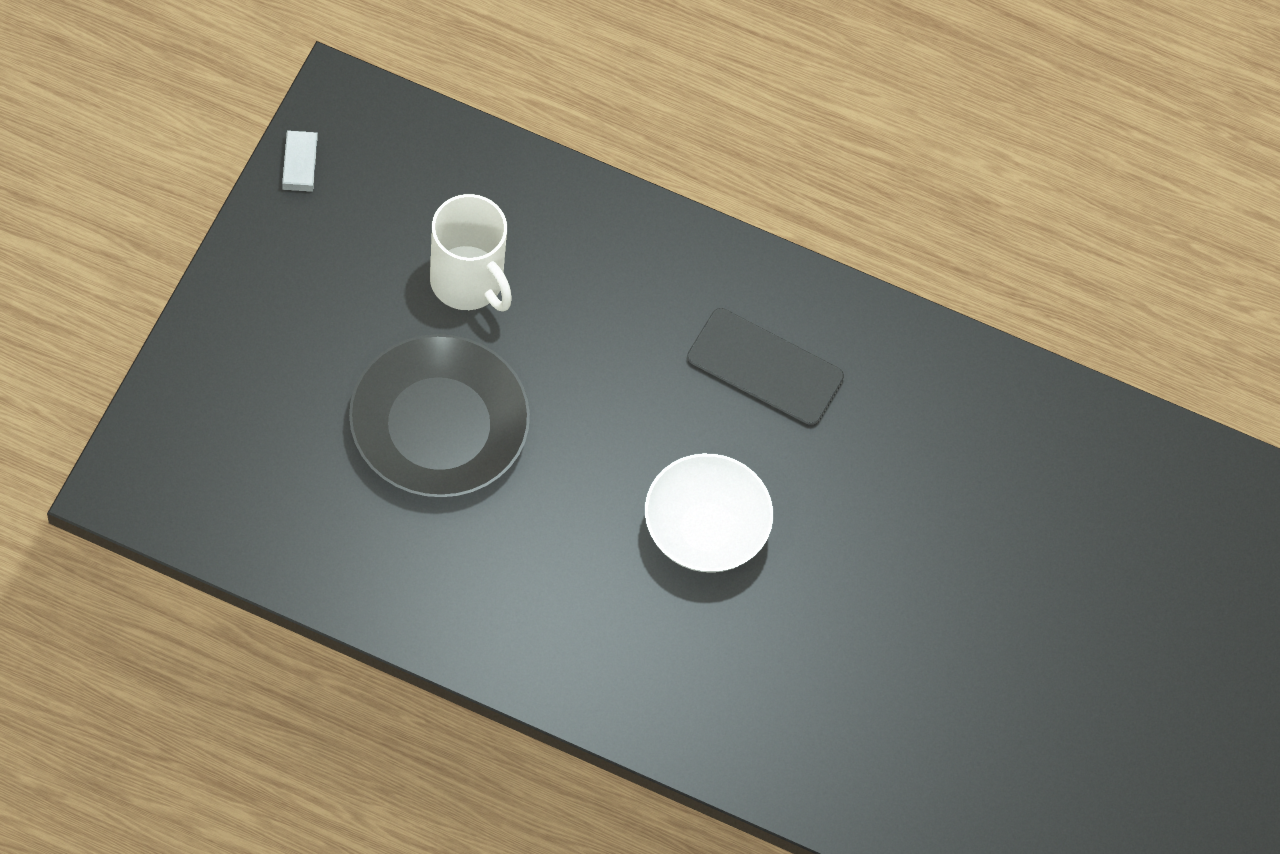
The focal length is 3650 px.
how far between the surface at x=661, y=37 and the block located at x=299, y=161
Approx. 1.06 m
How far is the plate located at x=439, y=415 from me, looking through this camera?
Approx. 3.83 m
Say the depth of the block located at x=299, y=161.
Approx. 3.94 m
